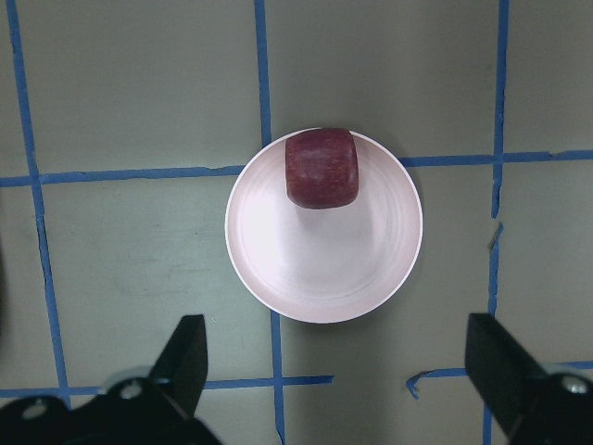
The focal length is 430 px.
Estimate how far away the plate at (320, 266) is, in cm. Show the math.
Real span: about 19.6 cm
Opposite edges: (225, 227), (422, 227)
Span in pixels = 422 - 225 = 197 px
Depth = focal length * real span / span in pixels = 430 * 19.6 / 197 = 42.8 cm
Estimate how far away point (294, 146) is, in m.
0.376
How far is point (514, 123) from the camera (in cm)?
44.5
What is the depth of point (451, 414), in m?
0.498
